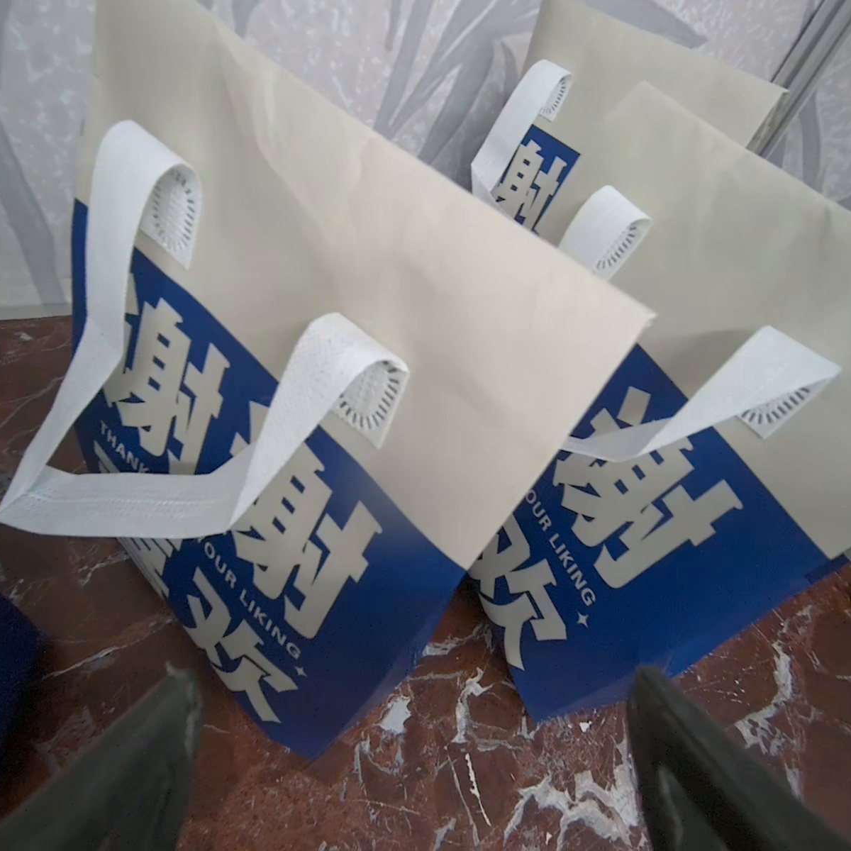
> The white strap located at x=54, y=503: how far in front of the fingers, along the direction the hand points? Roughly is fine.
8 cm
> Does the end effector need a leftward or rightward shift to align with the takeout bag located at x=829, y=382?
right
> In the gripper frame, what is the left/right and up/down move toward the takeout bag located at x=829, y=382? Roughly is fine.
right 14 cm; up 3 cm
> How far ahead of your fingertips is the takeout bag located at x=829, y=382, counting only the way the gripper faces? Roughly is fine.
9 cm
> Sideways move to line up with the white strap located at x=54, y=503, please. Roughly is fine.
left 13 cm
